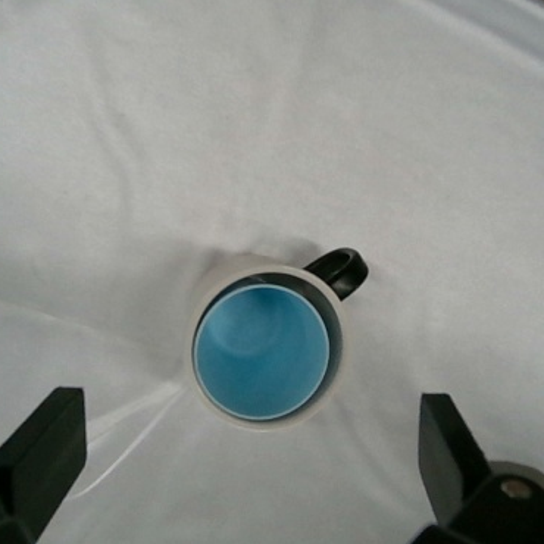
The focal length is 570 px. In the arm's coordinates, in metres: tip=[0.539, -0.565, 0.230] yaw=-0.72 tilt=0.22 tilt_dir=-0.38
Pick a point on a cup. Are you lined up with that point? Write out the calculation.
Cup: pixel (263, 337)
Going straight down, the gripper lands at: (207, 292)
Error right in the picture ≈ 0.033 m
Error up in the picture ≈ -0.024 m
Picture right, in the arm's axes = (cos(yaw), sin(yaw)) = (cos(-0.72), sin(-0.72)) = (0.752, -0.659)
Picture up, in the arm's axes = (-sin(yaw), cos(yaw)) = (0.659, 0.752)
Move = error right × picture right + error up × picture up = 0.033 × (0.752, -0.659) + (-0.024) × (0.659, 0.752) = (0.009, -0.040) m
Goal = tip + move = (0.539, -0.565) + (0.009, -0.040) = (0.548, -0.605) m
Distance to move = √(0.009² + (-0.040)²) = 0.041 m
Lined up (within 0.02 m)? 0.041 ≥ 0.02, so no
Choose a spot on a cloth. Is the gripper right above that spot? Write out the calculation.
Cloth: pixel (113, 68)
Going straight down, the gripper lands at: (207, 292)
Error right in the picture ≈ -0.055 m
Error up in the picture ≈ 0.148 m
Picture right, in the arm's axes = (cos(yaw), sin(yaw)) = (cos(-0.72), sin(-0.72)) = (0.752, -0.659)
Picture up, in the arm's axes = (-sin(yaw), cos(yaw)) = (0.659, 0.752)
Move = error right × picture right + error up × picture up = -0.055 × (0.752, -0.659) + 0.148 × (0.659, 0.752) = (0.056, 0.148) m
Goal = tip + move = (0.539, -0.565) + (0.056, 0.148) = (0.595, -0.417) m
Distance to move = √(0.056² + 0.148²) = 0.158 m
Lined up (within 0.02 m)? 0.158 ≥ 0.02, so no
